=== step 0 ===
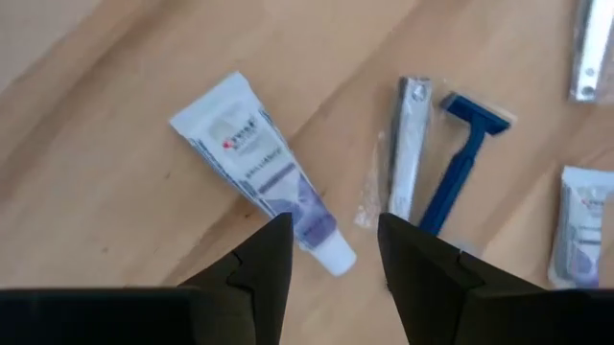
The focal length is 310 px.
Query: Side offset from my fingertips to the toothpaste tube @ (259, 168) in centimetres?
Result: left by 3.2
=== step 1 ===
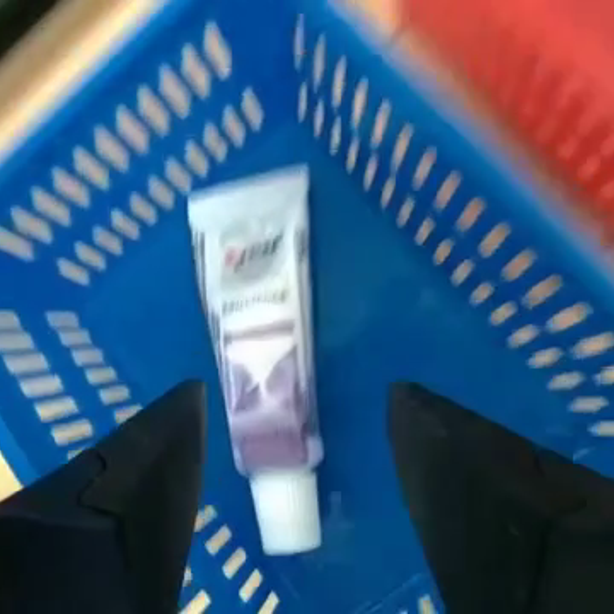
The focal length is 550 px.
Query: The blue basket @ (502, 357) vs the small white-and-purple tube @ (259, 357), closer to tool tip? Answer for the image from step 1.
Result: small white-and-purple tube
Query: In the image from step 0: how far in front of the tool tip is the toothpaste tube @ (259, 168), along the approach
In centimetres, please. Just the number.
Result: 3.2
